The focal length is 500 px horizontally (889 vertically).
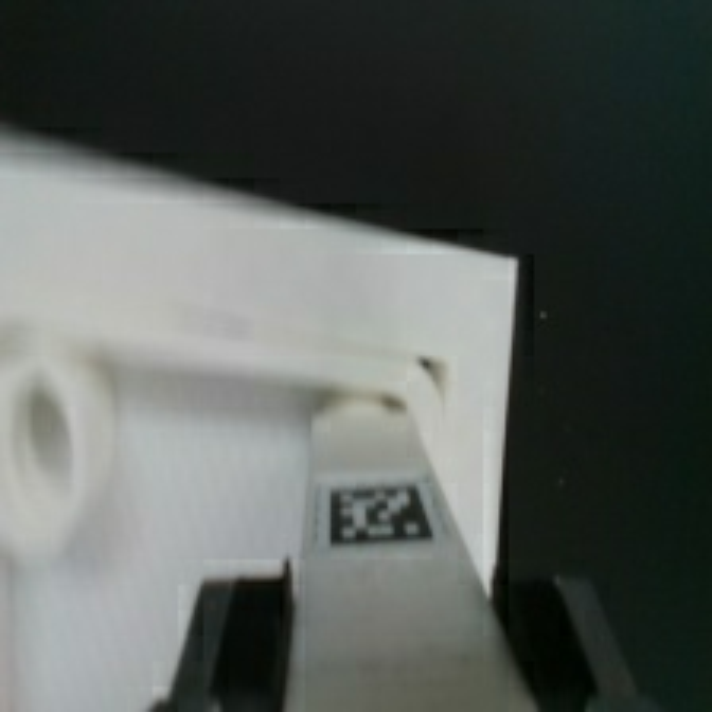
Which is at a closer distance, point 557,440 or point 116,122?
point 116,122

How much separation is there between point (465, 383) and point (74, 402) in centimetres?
12.0

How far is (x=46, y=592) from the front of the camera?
0.18 meters

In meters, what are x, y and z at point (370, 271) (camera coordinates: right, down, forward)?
(0.003, -0.014, 0.157)

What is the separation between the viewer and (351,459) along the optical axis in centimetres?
11.5

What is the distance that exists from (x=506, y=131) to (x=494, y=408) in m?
0.06

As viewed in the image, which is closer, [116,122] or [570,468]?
[116,122]

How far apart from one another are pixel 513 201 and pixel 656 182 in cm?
5.6

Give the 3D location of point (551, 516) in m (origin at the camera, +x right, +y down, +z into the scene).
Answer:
(0.075, 0.037, 0.199)

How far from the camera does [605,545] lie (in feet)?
0.66

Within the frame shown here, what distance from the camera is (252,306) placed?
0.15 meters

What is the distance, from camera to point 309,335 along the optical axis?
0.514 ft

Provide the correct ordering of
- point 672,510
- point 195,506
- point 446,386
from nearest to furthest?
1. point 446,386
2. point 195,506
3. point 672,510

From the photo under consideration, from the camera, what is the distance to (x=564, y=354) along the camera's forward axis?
0.19 meters

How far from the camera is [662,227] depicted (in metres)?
0.19

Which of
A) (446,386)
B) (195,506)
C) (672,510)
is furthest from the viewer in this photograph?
(672,510)

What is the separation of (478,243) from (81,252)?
5.21 inches

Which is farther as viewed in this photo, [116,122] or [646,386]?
[646,386]

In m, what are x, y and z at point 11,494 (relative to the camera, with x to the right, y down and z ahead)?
(-0.108, 0.025, 0.156)

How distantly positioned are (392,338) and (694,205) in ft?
0.42

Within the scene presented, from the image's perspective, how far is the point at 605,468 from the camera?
20.0cm

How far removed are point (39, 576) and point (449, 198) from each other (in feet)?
0.54

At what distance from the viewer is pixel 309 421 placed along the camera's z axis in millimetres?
184
